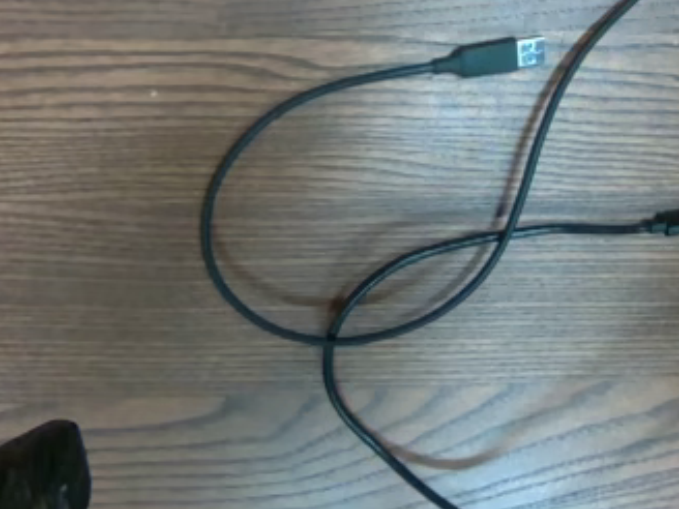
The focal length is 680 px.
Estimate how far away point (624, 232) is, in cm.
31.5
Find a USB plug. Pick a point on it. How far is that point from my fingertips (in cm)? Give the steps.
Where the fingertips would meet: at (419, 464), depth ≈ 9.5 cm
USB plug: at (499, 56), depth ≈ 29.3 cm
Forward = object depth - fingertip depth = 29.3 - 9.5 = 19.8 cm
Right of the fingertips ≈ 3.3 cm
Down from the fingertips ≈ -10.8 cm
Distance = √(forward² + right² + down²) = √(19.8² + 3.3² + (-10.8)²) = 22.8 cm
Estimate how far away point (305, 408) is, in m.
0.317
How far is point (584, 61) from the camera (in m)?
0.302
